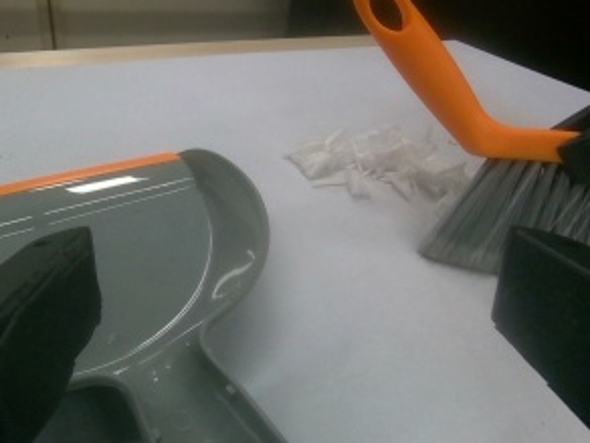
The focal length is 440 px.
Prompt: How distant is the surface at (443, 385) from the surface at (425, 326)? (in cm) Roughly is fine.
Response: approx. 3 centimetres

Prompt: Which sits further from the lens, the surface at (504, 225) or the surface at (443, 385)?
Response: the surface at (504, 225)

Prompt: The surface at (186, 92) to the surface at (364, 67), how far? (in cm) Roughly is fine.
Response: approx. 23 centimetres

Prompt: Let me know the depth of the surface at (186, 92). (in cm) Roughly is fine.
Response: approx. 36 centimetres

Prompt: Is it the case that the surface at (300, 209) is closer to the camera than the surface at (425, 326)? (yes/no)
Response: no

